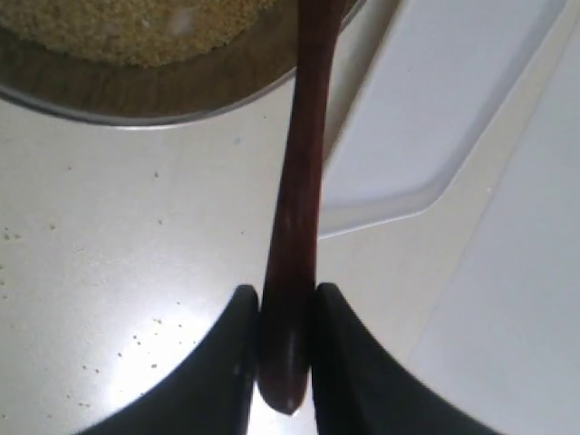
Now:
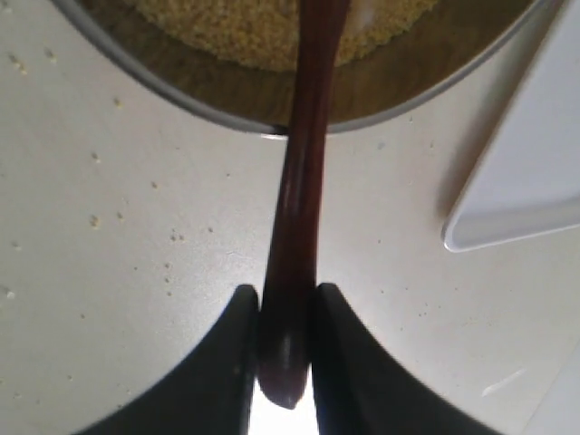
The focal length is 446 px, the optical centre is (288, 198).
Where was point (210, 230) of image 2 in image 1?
[52, 227]
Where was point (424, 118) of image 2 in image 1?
[277, 115]
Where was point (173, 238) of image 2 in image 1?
[7, 237]
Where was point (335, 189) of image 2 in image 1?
[193, 183]
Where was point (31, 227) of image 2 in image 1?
out of view
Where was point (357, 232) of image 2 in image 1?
[220, 225]
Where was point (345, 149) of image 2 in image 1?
[198, 142]
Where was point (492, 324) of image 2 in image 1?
[359, 307]
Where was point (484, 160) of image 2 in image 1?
[336, 156]
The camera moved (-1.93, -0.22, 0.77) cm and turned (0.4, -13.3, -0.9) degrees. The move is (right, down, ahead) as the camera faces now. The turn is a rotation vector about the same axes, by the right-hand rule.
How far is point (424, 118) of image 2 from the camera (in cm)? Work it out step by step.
Match in image 1: (277, 115)
Lens distortion: small
Corrected for the turn = (277, 115) rotated by (-0.4, 13.3, 0.9) degrees = (383, 117)
Shift in x = 383 - 424 = -41 px
Pixels from centre = 383 - 288 = 95 px
Depth = (focal length * move right - pixels from centre * move ahead) / shift = (446 * (-1.93) - 95 * 0.77) / (-41) = (-860.78 - 73.15) / (-41) = -933.93 / (-41) = 22.8 cm
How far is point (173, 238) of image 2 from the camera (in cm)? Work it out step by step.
Match in image 1: (7, 237)
Lens distortion: small
Corrected for the turn = (7, 237) rotated by (-0.4, 13.3, 0.9) degrees = (135, 233)
Shift in x = 135 - 173 = -38 px
Pixels from centre = 135 - 288 = -153 px
Depth = (focal length * move right - pixels from centre * move ahead) / shift = (446 * (-1.93) - (-153) * 0.77) / (-38) = (-860.78 - (-117.81)) / (-38) = -742.97 / (-38) = 19.6 cm
